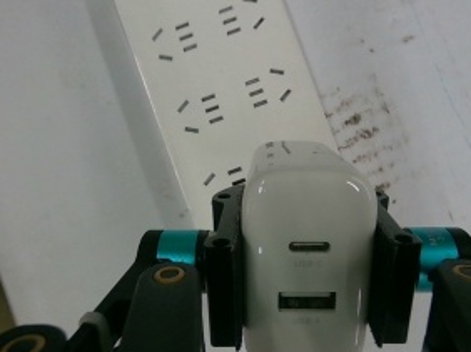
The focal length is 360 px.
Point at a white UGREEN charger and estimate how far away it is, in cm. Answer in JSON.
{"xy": [309, 201], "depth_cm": 8.0}
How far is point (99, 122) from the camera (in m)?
0.224
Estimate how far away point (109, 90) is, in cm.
22.5
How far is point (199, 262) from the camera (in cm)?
8.4
